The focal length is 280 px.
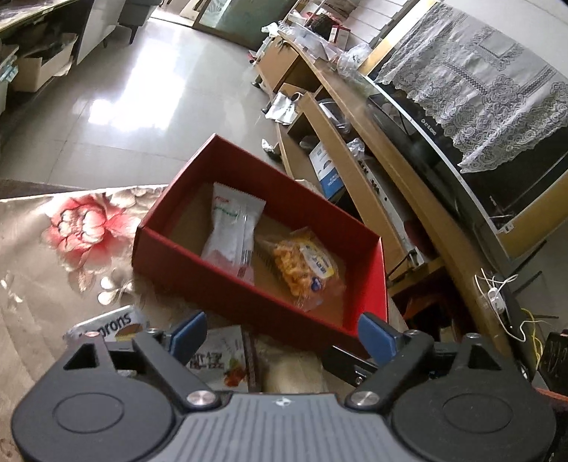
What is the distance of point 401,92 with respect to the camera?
79.3 cm

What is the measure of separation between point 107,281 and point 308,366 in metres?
0.209

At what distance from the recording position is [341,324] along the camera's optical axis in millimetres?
348

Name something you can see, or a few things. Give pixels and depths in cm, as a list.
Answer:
- loose packet (224, 360): 22.7 cm

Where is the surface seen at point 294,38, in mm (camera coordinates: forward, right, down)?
(1164, 54, -976)

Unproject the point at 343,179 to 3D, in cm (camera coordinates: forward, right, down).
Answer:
(67.3, 14.7, -13.0)

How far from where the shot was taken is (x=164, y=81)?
41.29 inches

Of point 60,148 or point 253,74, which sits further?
point 253,74

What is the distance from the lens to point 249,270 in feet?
0.977

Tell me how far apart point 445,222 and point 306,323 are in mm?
476

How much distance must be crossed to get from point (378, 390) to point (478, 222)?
0.911 meters

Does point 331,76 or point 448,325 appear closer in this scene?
point 448,325

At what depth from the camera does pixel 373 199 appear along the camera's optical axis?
58.5 cm

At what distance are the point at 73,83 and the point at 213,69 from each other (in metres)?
0.901

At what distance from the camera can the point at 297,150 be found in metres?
0.952

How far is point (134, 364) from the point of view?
79 millimetres

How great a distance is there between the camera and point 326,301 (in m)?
0.356

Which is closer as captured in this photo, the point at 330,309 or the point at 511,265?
the point at 330,309
